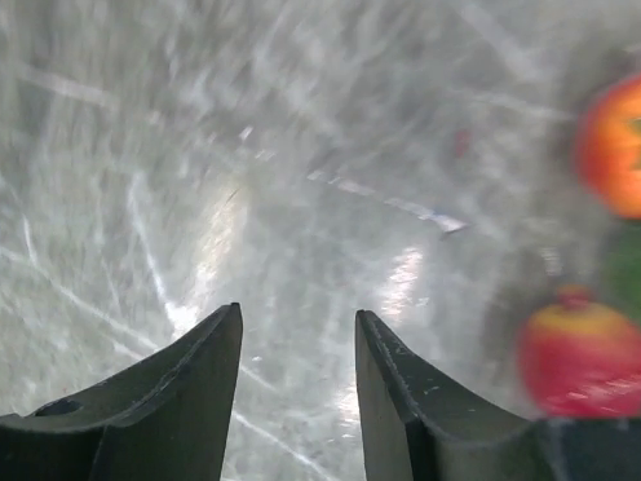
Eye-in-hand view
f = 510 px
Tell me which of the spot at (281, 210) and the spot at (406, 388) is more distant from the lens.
The spot at (281, 210) is more distant.

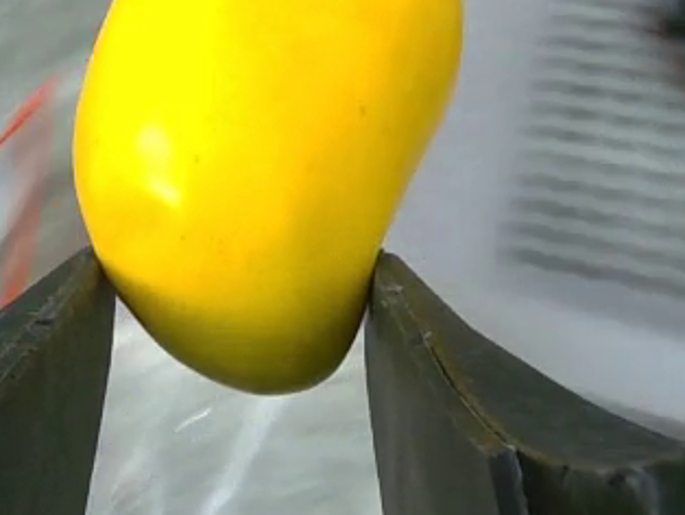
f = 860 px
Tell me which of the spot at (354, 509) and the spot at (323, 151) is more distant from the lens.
The spot at (354, 509) is more distant.

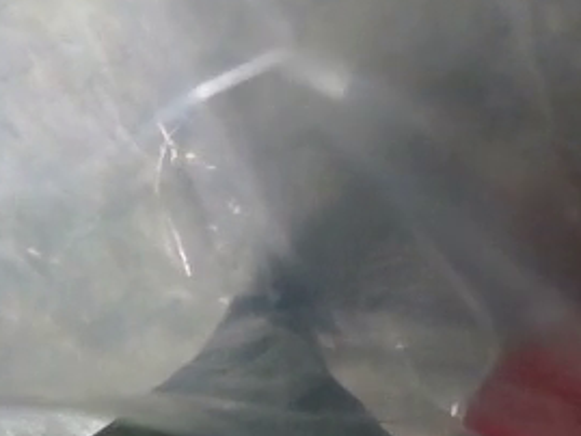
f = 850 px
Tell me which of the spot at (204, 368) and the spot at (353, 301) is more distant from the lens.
The spot at (353, 301) is more distant.

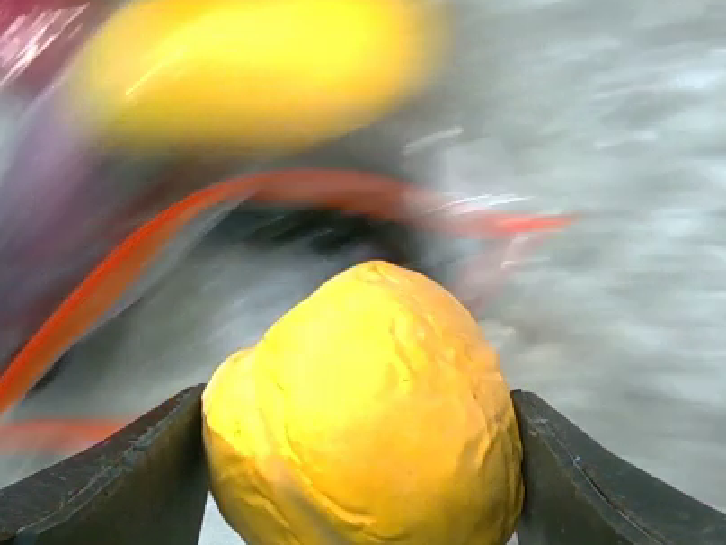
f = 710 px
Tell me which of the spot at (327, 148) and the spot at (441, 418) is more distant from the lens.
The spot at (327, 148) is more distant.

